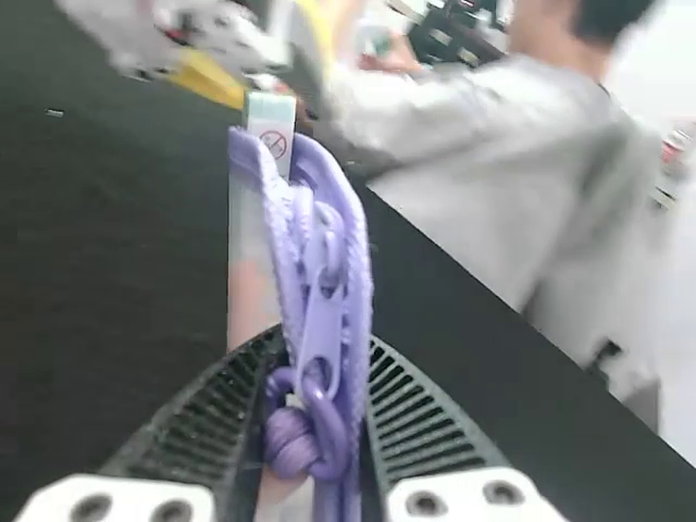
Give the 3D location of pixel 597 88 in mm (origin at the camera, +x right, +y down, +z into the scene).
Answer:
(291, -192, 565)

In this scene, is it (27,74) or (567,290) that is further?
(567,290)

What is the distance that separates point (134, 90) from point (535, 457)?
0.459m

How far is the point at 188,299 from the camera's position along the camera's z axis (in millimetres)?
326

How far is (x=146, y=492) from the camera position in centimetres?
7.4

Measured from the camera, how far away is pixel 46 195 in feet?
1.104

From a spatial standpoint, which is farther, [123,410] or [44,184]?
[44,184]

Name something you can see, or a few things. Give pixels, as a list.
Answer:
- white tag (270, 133)
- pouch (315, 239)

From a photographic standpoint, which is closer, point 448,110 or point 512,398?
point 512,398

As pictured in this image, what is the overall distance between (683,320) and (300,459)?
1195 mm

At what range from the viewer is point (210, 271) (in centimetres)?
35.0

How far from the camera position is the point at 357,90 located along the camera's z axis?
574mm

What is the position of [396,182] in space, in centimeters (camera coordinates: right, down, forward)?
(6.4, -8.9, 58.9)

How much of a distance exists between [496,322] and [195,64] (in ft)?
1.132

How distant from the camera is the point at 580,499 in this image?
0.349 m

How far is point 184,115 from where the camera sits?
0.464 m

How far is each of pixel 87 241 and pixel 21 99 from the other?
15.7cm

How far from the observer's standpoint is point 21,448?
0.757 feet
